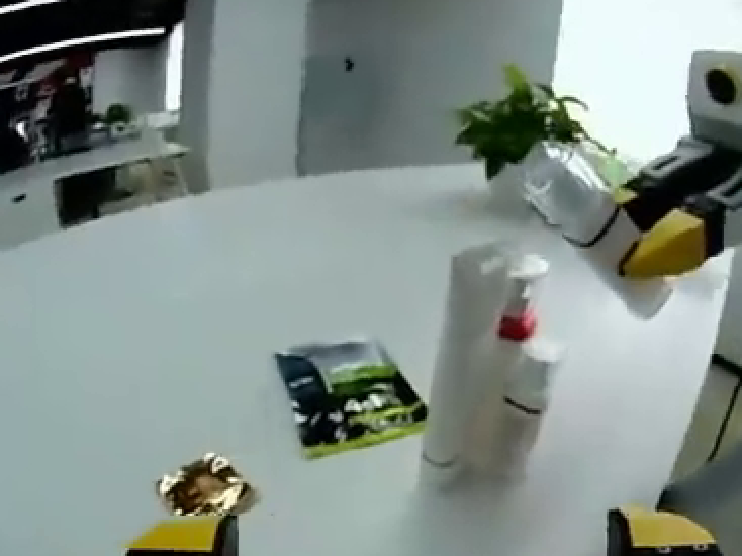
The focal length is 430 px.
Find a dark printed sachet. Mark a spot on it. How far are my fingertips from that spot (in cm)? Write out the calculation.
Where the fingertips would meet: at (402, 499), depth ≈ 12.4 cm
Dark printed sachet: at (350, 395), depth ≈ 39.0 cm
Ahead = object depth - fingertip depth = 39.0 - 12.4 = 26.6 cm
Right of the fingertips ≈ -5.2 cm
Down from the fingertips ≈ 0.5 cm
Total distance = sqrt(ahead^2 + right^2 + down^2) = sqrt(26.6^2 + (-5.2)^2 + 0.5^2) = 27.1 cm
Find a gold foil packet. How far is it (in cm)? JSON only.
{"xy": [205, 486], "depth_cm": 28.3}
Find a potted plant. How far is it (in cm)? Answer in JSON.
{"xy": [512, 124], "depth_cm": 97.8}
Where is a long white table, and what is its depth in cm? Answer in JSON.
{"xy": [85, 385], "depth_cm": 35.1}
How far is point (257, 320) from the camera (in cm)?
49.0
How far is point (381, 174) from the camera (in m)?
1.328
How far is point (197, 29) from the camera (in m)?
1.970
